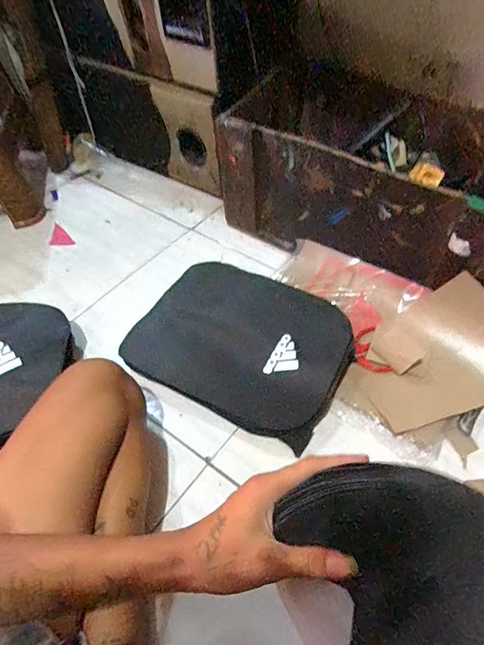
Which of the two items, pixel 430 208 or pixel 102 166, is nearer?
pixel 430 208

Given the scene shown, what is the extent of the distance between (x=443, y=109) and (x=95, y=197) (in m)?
0.833

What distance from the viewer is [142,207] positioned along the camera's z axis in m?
1.047

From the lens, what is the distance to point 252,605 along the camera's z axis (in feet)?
1.635

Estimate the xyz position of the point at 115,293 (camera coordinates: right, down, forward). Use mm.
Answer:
(-262, -59, 854)

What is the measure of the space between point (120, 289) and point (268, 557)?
685 millimetres

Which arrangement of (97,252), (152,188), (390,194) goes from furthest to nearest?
(152,188) → (97,252) → (390,194)

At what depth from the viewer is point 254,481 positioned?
309 millimetres

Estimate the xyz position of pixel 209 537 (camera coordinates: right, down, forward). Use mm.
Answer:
(-24, 161, 290)

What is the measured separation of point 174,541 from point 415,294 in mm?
600

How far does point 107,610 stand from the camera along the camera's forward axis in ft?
1.405

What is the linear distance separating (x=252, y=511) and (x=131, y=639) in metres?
0.271

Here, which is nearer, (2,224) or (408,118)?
(408,118)

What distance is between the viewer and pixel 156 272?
895 mm

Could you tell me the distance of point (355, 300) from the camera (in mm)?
763

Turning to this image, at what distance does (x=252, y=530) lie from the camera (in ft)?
0.928

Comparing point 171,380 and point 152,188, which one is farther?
point 152,188

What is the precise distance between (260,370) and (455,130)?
0.648m

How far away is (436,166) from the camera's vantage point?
856mm

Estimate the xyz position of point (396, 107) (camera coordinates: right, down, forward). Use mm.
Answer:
(314, -433, 828)

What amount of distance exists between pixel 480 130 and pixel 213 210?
597mm

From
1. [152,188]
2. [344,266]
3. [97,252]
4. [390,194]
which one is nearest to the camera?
[390,194]

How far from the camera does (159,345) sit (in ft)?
2.301
